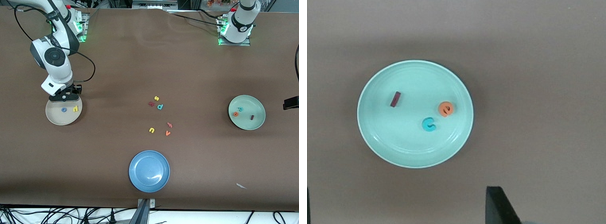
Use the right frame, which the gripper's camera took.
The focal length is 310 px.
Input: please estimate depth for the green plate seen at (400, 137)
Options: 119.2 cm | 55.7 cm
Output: 55.7 cm
